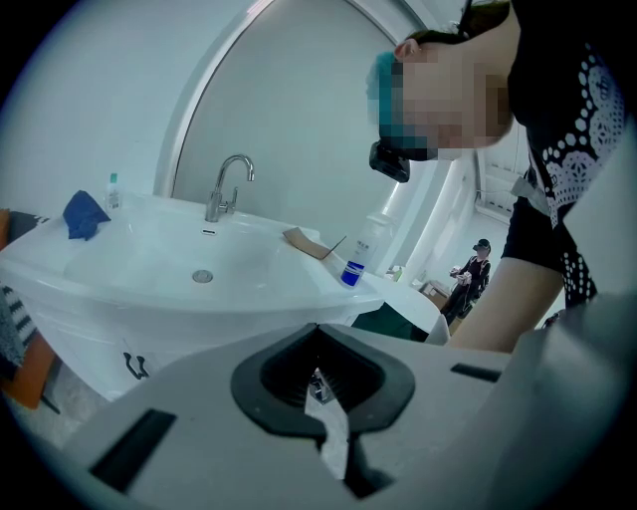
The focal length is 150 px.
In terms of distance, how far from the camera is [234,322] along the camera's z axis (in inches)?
8.45

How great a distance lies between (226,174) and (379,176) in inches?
43.57

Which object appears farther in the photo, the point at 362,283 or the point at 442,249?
the point at 442,249

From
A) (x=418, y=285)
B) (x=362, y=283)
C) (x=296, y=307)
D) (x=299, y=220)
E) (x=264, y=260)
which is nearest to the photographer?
(x=296, y=307)

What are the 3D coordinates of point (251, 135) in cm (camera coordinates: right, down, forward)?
(-31.7, -57.4, 59.0)

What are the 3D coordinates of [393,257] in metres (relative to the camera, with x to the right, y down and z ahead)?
(0.807, 0.048, 1.453)

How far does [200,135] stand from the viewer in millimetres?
479

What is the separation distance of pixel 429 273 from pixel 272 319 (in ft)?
10.258

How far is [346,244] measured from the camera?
129.0 centimetres

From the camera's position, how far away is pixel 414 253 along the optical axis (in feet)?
6.541

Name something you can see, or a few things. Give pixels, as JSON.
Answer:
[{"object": "sink", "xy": [149, 253]}]

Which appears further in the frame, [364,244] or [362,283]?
[362,283]

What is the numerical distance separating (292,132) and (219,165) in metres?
0.412

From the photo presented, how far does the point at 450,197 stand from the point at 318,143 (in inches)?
84.85

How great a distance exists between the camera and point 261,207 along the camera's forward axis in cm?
79.4

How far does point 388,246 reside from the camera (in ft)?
4.372

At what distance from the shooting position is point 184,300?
17.9cm

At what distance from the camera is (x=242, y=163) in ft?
2.097
